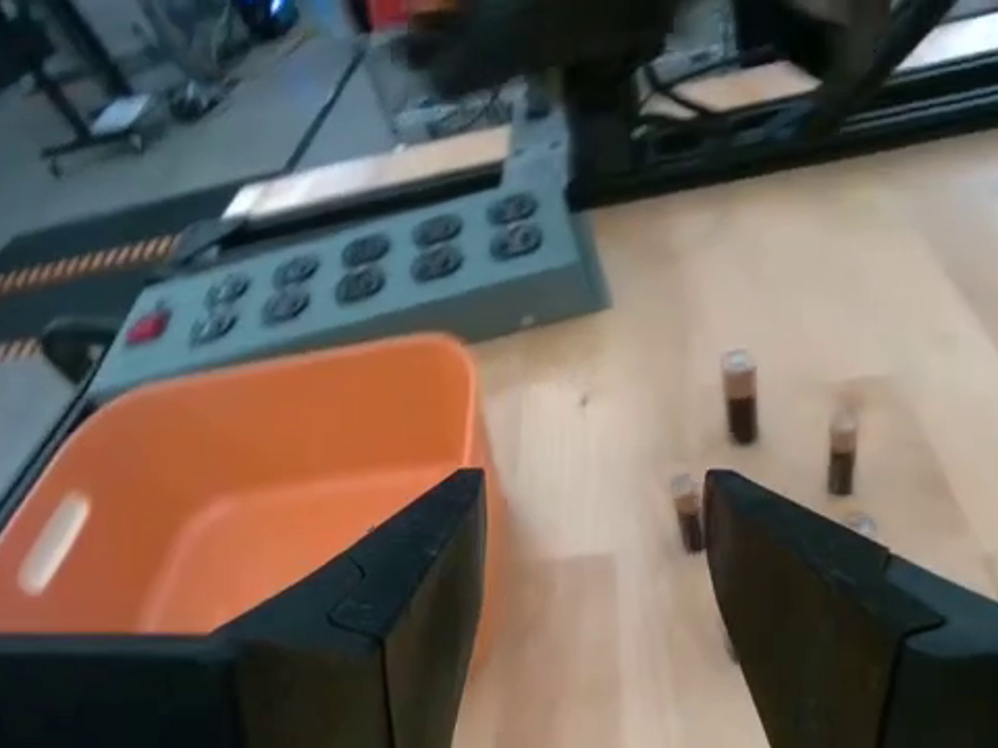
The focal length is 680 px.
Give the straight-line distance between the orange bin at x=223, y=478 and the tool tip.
0.31 m.
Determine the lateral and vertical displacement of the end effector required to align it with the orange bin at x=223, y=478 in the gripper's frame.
Left 0.18 m, down 0.11 m.
